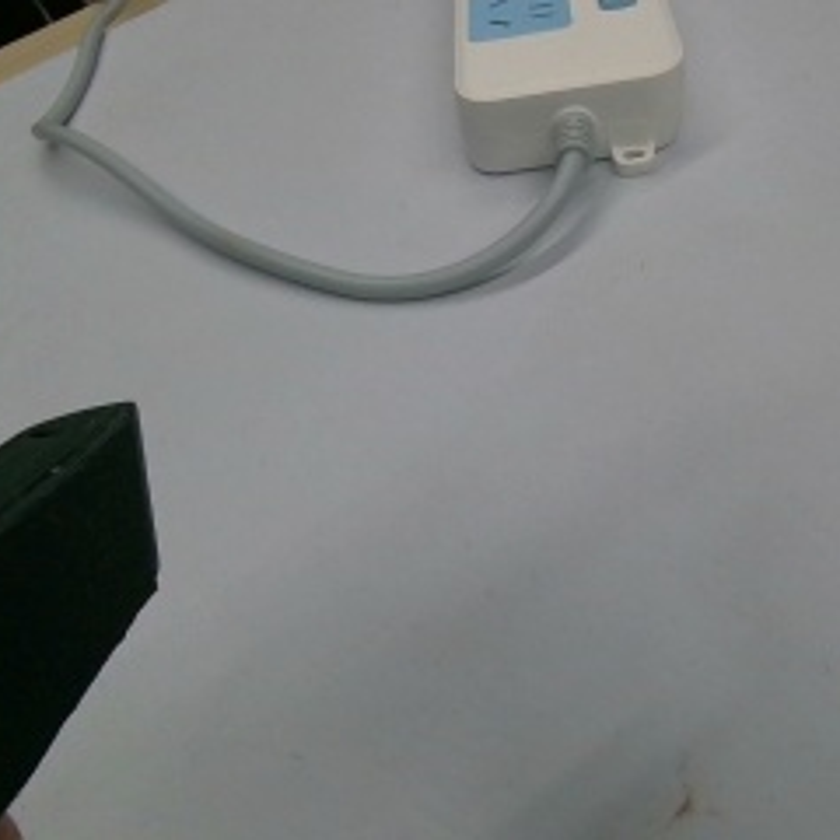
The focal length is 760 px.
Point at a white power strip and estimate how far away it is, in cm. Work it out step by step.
Location: (551, 54)
Opposite edges: (456, 87), (680, 87)
Size in pixels = 680 - 456 = 224 px
Physical size ≈ 6.8 cm
Distance from the camera = focal length · physical size / size in pixels = 760 · 6.8 / 224 = 23.1 cm
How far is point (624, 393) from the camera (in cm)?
19.4
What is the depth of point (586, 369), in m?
0.20
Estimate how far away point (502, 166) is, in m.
0.25
